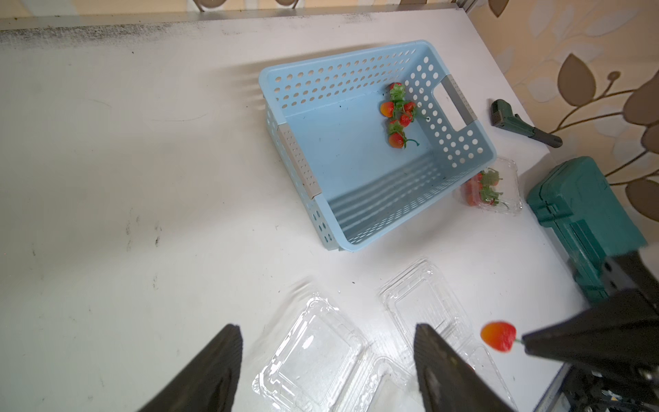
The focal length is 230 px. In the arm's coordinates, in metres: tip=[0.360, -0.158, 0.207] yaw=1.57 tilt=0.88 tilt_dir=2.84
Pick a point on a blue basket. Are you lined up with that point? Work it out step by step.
Blue basket: pixel (365, 185)
Where the gripper would land if lowered straight down: (273, 312)
Error right in the picture ≈ 0.124 m
Error up in the picture ≈ 0.164 m
Picture right, in the arm's axes = (cos(yaw), sin(yaw)) = (cos(1.57), sin(1.57)) = (0.001, 1.000)
Picture up, in the arm's axes = (-sin(yaw), cos(yaw)) = (-1.000, 0.001)
Move = error right * picture right + error up * picture up = 0.124 * (0.001, 1.000) + 0.164 * (-1.000, 0.001) = (-0.164, 0.124) m
New position = tip + move = (0.360, -0.158) + (-0.164, 0.124) = (0.196, -0.034) m
Distance to move = sqrt((-0.164)^2 + 0.124^2) = 0.206 m
Lined up (within 0.02 m)? 0.206 >= 0.02, so no
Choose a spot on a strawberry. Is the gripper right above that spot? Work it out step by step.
Strawberry: pixel (388, 106)
Where the gripper would land if lowered straight down: (273, 312)
Error right in the picture ≈ 0.167 m
Error up in the picture ≈ 0.301 m
Picture right, in the arm's axes = (cos(yaw), sin(yaw)) = (cos(1.57), sin(1.57)) = (0.001, 1.000)
Picture up, in the arm's axes = (-sin(yaw), cos(yaw)) = (-1.000, 0.001)
Move = error right * picture right + error up * picture up = 0.167 * (0.001, 1.000) + 0.301 * (-1.000, 0.001) = (-0.301, 0.167) m
New position = tip + move = (0.360, -0.158) + (-0.301, 0.167) = (0.059, 0.009) m
Distance to move = sqrt((-0.301)^2 + 0.167^2) = 0.344 m
Lined up (within 0.02 m)? 0.344 >= 0.02, so no
